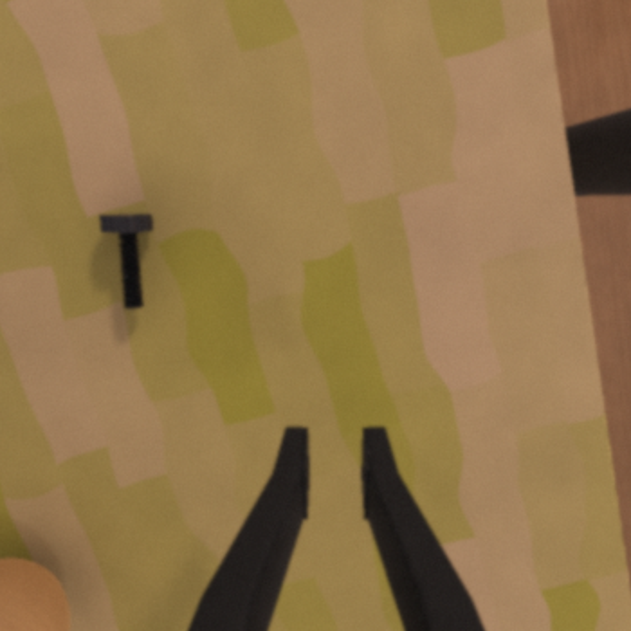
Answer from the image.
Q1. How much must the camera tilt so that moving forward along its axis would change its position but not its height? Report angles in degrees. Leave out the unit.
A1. 75

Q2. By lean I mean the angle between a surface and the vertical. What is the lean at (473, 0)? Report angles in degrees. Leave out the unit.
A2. 90

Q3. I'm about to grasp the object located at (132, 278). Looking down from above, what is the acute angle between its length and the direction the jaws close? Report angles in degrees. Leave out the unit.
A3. 90

